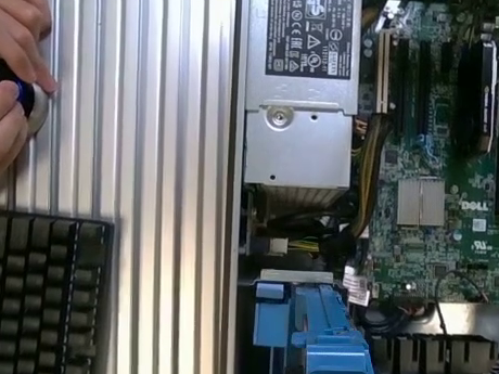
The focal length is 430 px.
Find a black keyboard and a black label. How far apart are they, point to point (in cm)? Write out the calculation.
Black keyboard: at (35, 270), depth: about 37.8 cm
Black label: at (309, 15), depth: about 25.1 cm
Difference across the image: about 28.9 cm
Depth difference = 37.8 - 25.1 = 12.7 cm
Total distance = sqrt(difference across the image^2 + depth difference^2) = sqrt(28.9^2 + 12.7^2) = 31.6 cm
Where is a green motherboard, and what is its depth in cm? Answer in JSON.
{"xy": [493, 216], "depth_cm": 40.7}
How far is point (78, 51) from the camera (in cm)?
41.5
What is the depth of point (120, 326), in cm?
41.8
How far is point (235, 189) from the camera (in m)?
0.247
